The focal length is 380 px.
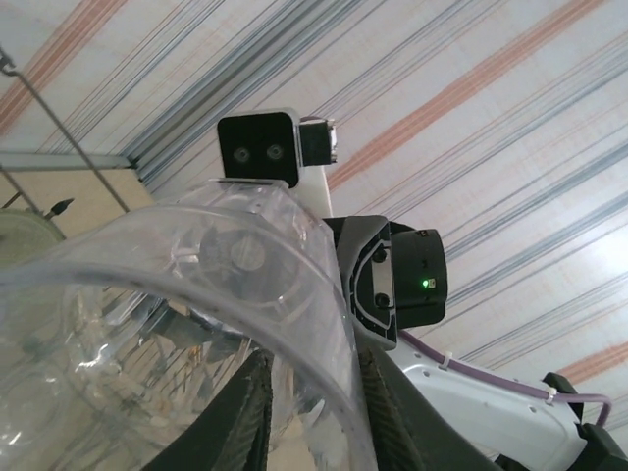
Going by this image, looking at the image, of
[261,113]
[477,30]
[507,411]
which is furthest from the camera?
[477,30]

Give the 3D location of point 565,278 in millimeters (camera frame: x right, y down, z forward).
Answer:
(438, 77, 649)

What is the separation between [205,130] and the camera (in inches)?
28.44

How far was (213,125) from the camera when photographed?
717 mm

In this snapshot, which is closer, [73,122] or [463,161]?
[73,122]

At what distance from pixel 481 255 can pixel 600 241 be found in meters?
0.187

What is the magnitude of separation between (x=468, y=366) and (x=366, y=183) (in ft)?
1.372

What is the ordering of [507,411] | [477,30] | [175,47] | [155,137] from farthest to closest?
[155,137], [477,30], [175,47], [507,411]

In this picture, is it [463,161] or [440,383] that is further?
[463,161]

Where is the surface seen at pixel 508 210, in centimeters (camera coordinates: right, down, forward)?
(33.9, -3.8, 64.8)

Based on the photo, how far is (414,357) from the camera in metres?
0.320

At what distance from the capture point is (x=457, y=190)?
2.161ft

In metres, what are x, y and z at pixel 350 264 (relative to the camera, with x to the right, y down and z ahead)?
(0.016, 0.013, 0.154)

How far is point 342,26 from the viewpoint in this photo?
2.115 ft

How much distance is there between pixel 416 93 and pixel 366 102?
0.085 metres

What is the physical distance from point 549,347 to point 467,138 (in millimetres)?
399

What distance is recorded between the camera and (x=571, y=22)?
582mm

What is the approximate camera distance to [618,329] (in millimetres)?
647

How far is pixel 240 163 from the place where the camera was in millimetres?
203

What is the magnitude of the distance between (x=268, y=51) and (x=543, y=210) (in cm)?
54.0

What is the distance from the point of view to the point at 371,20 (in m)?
0.635

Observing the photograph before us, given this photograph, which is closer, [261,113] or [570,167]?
[261,113]

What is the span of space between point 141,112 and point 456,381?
60.8cm
